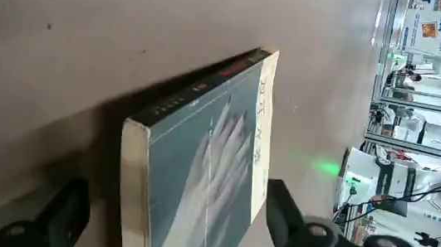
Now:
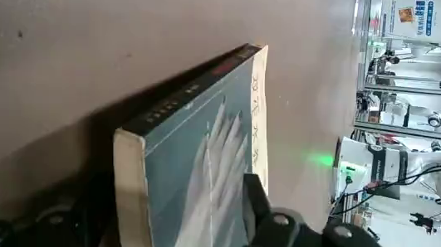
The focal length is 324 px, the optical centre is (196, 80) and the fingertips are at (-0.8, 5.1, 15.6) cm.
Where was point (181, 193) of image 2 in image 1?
[180, 182]
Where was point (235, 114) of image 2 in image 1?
[239, 115]
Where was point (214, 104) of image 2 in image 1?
[220, 103]
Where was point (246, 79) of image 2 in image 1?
[253, 82]
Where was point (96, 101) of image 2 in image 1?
[109, 91]
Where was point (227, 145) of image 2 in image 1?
[229, 143]
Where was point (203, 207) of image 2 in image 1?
[200, 199]
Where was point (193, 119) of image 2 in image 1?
[198, 116]
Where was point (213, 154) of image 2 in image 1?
[215, 150]
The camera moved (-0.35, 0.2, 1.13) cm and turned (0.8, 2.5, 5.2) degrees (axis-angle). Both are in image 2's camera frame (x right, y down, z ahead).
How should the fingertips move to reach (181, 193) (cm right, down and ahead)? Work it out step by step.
Same point in image 1: (180, 182)
Lens distortion: small
Without the rotation = (180, 182) rotated by (-0.8, -2.5, -5.2) degrees = (175, 189)
Disparity in x = 175 − 181 = -6 px, too small to triangulate
Estimated depth ≈ 15.2 cm
Right of the camera = (x − centre x) × depth / focal length = (181 − 196) × 15.2 / 324 = -0.7 cm
Down from the camera = (y − centre y) × depth / focal length = (193 − 80) × 15.2 / 324 = 5.3 cm
From the fingertips = (right, down, depth) − fingertips = (-0.7, 5.3, 15.2) − (-0.8, 5.1, 15.6) = (0.1, 0.2, -0.4) cm
If I closed now, would that point be between the fingertips? yes
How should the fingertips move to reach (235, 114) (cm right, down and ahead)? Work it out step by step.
Same point in image 1: (239, 115)
Lens distortion: small
Without the rotation = (239, 115) rotated by (-0.8, -2.5, -5.2) degrees = (228, 116)
Disparity in x = 228 − 235 = -7 px, too small to triangulate
Estimated depth ≈ 22.7 cm
Right of the camera = (x − centre x) × depth / focal length = (235 − 196) × 22.7 / 324 = 2.7 cm
Down from the camera = (y − centre y) × depth / focal length = (114 − 80) × 22.7 / 324 = 2.4 cm
From the fingertips = (right, down, depth) − fingertips = (2.7, 2.4, 22.7) − (-0.8, 5.1, 15.6) = (3.5, -2.7, 7.1) cm
If I closed now, would that point be between the fingertips? no
